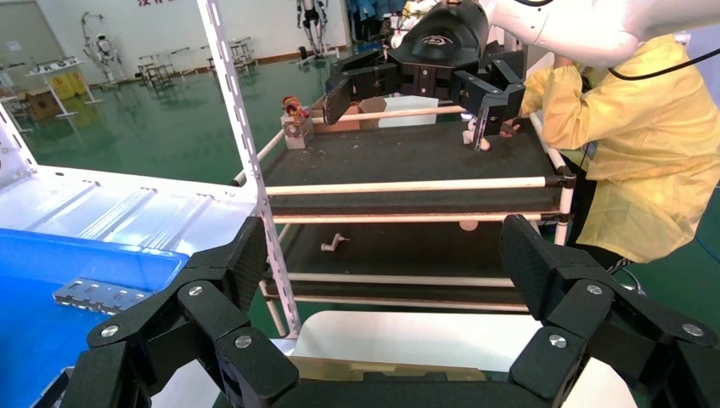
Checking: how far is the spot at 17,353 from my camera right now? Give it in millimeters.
402 millimeters
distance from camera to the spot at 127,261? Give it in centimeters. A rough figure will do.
46 centimeters
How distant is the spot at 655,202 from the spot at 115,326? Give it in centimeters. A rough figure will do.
149 centimeters
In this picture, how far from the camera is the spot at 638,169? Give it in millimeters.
1162 millimeters
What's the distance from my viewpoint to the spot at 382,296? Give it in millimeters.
1525 millimeters
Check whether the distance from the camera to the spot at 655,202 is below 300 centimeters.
yes
